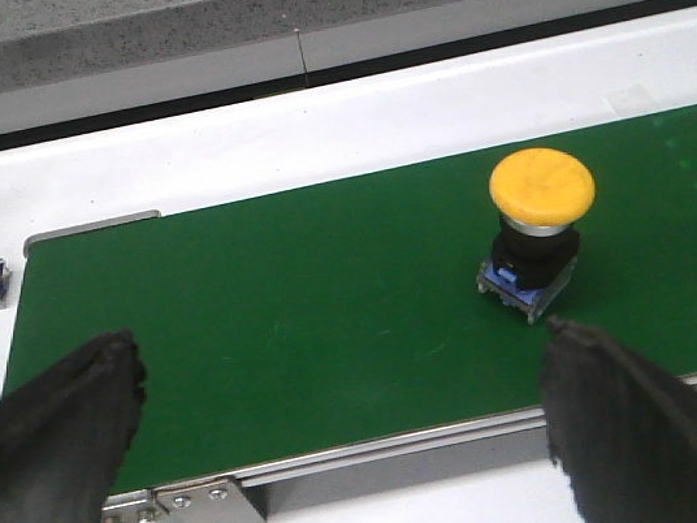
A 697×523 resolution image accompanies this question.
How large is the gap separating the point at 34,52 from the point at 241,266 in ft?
0.81

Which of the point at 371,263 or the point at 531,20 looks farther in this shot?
the point at 531,20

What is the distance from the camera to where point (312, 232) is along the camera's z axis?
34.0 cm

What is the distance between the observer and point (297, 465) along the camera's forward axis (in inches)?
10.77

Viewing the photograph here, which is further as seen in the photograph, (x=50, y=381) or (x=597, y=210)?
(x=597, y=210)

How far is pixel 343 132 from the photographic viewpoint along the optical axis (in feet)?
1.56

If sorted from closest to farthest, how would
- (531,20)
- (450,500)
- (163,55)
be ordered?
(450,500) → (163,55) → (531,20)

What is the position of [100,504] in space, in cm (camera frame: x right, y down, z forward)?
(-3.5, 3.5, 9.4)

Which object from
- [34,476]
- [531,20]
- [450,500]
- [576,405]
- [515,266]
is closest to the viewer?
[34,476]

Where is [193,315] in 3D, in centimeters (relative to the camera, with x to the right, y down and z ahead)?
(-7.7, 2.7, 31.9)

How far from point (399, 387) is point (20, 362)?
0.616 ft

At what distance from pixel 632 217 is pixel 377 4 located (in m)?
0.24

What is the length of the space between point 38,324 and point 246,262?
11.0 cm

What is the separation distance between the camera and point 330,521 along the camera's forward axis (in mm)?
322

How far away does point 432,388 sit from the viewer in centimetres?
28.2

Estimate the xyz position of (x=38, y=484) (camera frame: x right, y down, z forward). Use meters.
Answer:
(-0.036, 0.026, 0.077)

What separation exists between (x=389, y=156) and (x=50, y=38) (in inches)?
9.83

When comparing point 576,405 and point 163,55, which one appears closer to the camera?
point 576,405

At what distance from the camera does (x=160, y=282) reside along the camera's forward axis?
333mm

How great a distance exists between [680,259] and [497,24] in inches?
10.84

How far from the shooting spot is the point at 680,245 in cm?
30.6

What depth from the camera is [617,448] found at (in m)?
0.09

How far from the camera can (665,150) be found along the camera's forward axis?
340 mm
